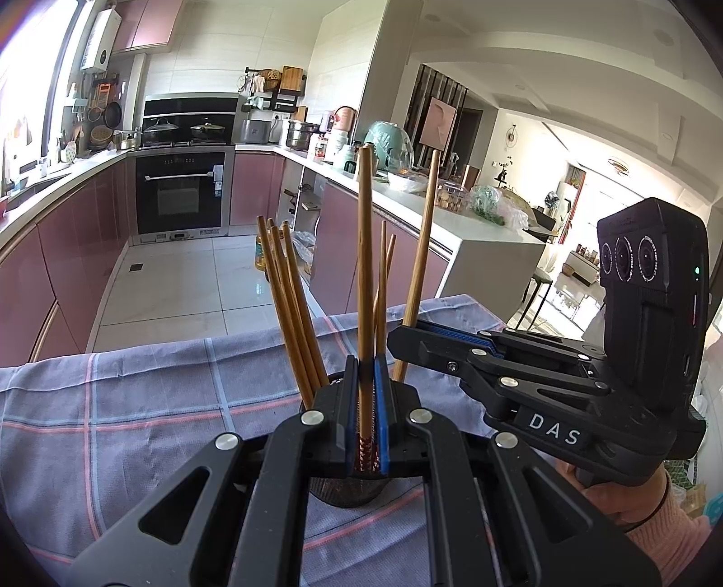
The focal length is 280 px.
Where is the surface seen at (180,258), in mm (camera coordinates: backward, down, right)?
(-1712, -248, -1350)

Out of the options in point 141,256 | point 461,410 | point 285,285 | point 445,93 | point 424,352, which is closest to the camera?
point 424,352

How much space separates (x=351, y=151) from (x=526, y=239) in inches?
37.05

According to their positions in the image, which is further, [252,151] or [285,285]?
[252,151]

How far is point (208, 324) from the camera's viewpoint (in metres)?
1.29

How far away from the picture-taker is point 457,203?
936 mm

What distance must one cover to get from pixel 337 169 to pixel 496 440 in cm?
138.4

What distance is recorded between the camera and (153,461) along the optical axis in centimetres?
16.9

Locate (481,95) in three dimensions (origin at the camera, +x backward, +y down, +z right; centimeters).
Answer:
(-315.3, -298.2, 178.6)

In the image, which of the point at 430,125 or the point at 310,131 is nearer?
the point at 310,131

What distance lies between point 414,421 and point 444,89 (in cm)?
415.5

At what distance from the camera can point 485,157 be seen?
3844 mm

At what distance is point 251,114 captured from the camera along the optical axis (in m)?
2.04

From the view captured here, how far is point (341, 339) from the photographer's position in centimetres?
38.0

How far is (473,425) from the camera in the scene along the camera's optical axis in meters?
0.29

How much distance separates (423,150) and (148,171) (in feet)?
10.46

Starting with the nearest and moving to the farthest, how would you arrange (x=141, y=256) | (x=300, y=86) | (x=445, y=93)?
(x=141, y=256) < (x=300, y=86) < (x=445, y=93)

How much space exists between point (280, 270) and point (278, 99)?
8.986 feet

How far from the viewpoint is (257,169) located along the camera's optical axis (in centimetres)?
195.6

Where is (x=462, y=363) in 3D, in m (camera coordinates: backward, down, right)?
(-0.130, 0.035, 0.049)

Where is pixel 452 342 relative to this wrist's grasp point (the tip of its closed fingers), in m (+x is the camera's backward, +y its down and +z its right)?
(-0.015, -0.007, 0.049)

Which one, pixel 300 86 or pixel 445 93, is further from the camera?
pixel 445 93

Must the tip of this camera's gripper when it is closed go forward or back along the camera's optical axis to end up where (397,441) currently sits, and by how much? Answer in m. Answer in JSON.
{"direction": "back", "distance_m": 0.058}

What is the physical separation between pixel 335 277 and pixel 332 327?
886 mm

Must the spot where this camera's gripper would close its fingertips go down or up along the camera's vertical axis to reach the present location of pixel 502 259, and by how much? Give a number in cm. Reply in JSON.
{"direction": "up", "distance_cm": 14.2}

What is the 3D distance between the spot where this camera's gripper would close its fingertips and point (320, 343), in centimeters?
24.1

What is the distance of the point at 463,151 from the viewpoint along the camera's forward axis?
369.3 centimetres
